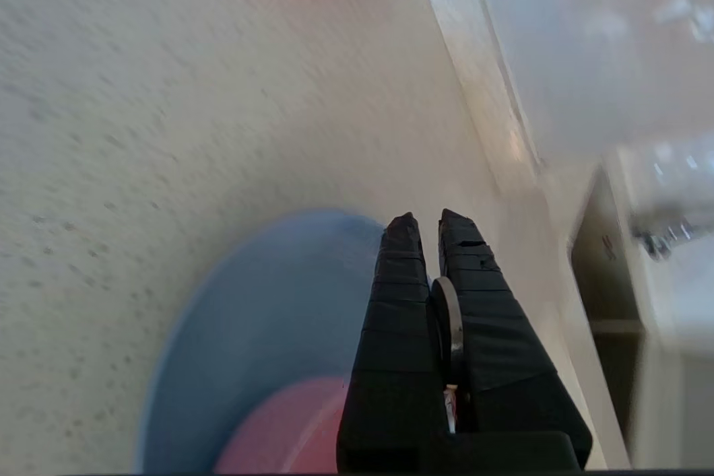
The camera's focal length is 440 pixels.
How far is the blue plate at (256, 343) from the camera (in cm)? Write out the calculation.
True span ~ 6.8 cm
Opposite edges: (209, 277), (286, 385)
Span in the image = sqrt((286 - 209)**2 + (385 - 277)**2) = 133 px
Distance from the camera = focal length * true span / span in the image = 440 * 6.8 / 133 = 22.5 cm
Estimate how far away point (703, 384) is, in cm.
103.9
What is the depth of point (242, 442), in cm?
19.9
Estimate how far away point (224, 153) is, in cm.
20.9
